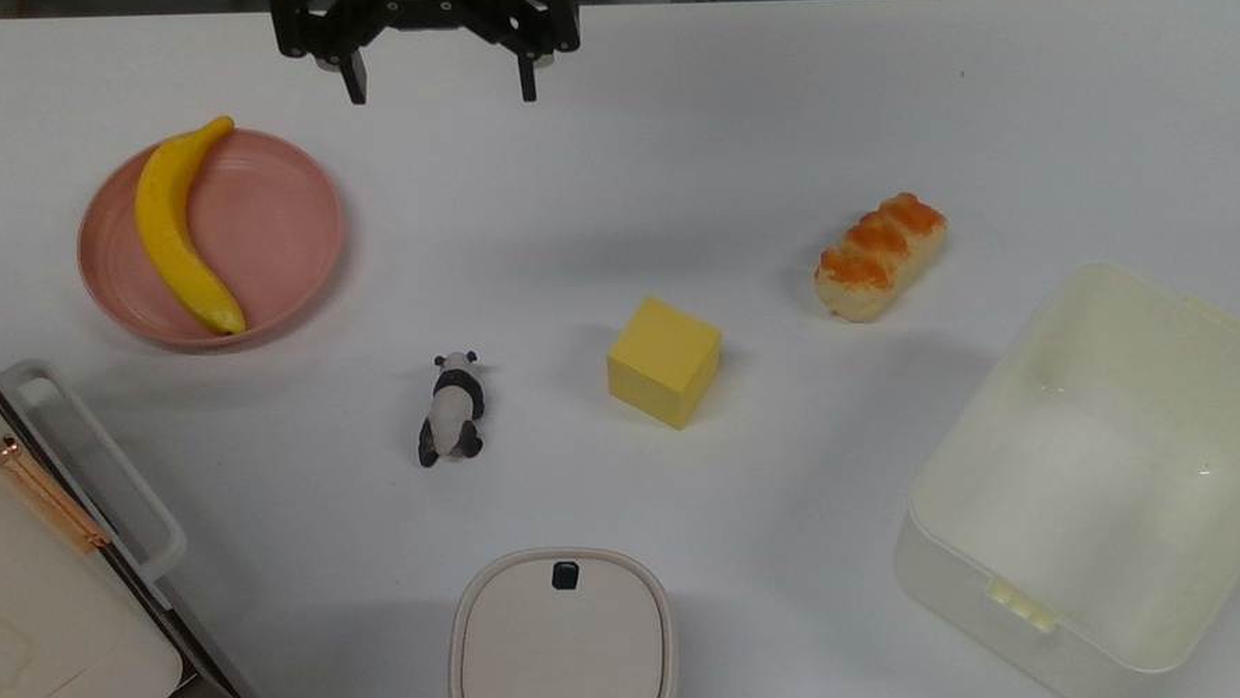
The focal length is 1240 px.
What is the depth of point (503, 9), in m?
0.628
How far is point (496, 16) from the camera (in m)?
0.628
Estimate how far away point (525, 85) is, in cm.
67.3
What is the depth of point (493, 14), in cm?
63.0
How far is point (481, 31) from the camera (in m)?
0.620
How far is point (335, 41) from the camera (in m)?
0.631
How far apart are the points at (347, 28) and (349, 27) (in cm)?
0.2
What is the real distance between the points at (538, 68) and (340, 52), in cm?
10.2
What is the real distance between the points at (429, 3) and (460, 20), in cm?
1.6
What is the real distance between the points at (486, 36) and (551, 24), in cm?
3.3
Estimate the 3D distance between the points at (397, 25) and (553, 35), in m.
0.078
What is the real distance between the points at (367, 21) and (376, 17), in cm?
0.9
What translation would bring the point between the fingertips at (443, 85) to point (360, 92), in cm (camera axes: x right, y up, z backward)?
-4.2, -0.8, 1.5
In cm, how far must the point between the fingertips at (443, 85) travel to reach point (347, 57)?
5.8
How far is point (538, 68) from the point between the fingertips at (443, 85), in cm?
5.9
